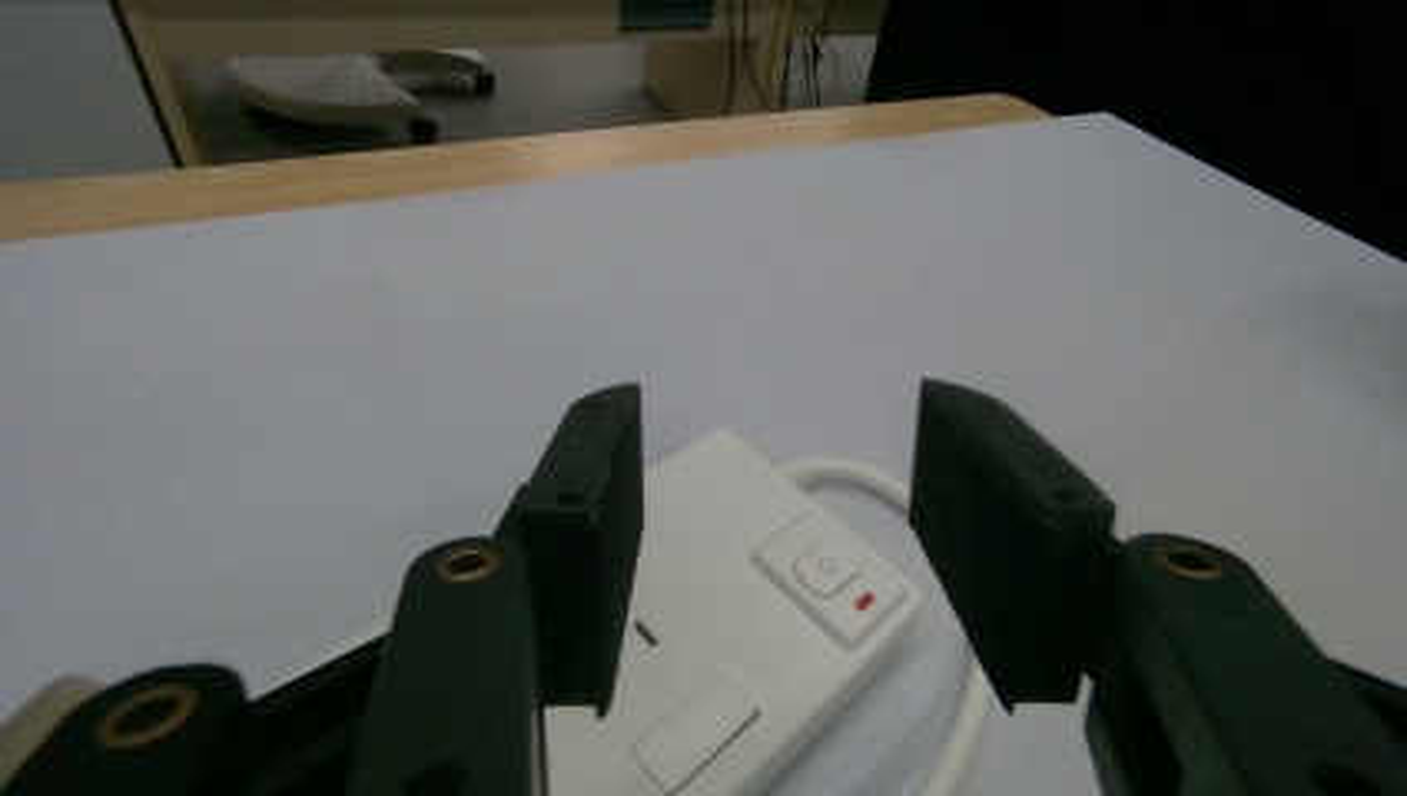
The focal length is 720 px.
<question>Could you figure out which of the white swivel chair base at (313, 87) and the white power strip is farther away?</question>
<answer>Of the two, the white swivel chair base at (313, 87) and the white power strip, the farther is the white swivel chair base.</answer>
